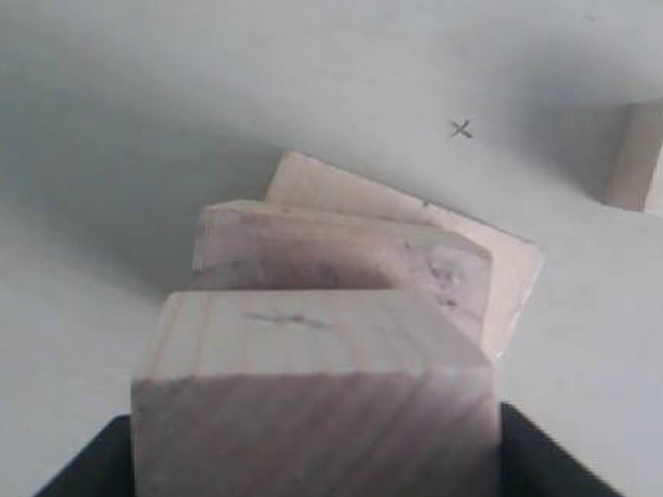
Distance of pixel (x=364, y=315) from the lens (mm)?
130 mm or so.
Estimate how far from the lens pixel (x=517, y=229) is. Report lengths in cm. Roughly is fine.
Roughly 29 cm.
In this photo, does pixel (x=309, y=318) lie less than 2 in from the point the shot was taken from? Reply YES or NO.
NO
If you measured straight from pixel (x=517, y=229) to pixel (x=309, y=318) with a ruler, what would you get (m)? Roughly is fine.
approx 0.18 m
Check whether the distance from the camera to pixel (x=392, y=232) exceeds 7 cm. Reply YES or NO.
YES
